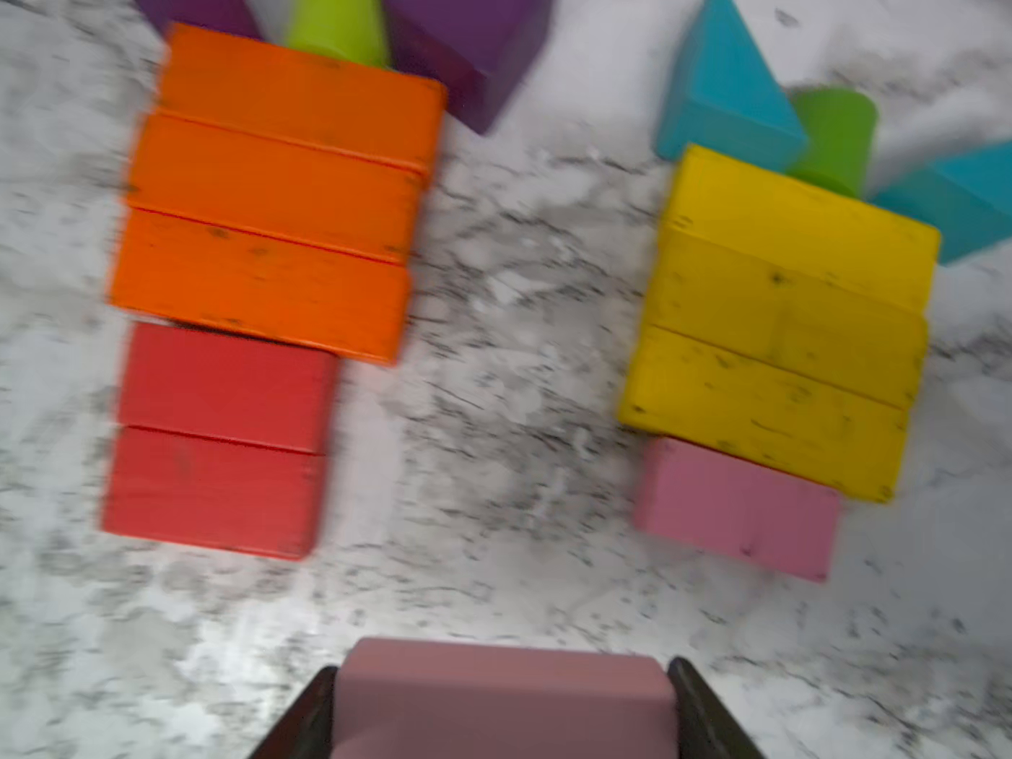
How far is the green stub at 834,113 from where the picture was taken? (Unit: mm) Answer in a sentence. In camera coordinates, the green stub at 834,113 has a depth of 164 millimetres.
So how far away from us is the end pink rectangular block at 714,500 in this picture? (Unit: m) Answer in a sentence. The distance from the camera to the end pink rectangular block at 714,500 is 0.15 metres.
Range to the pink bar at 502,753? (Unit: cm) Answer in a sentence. The z-distance from the camera to the pink bar at 502,753 is 8 centimetres.
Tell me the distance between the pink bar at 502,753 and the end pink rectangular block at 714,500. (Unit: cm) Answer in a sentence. Measured point to point, the pink bar at 502,753 and the end pink rectangular block at 714,500 are 10 centimetres apart.
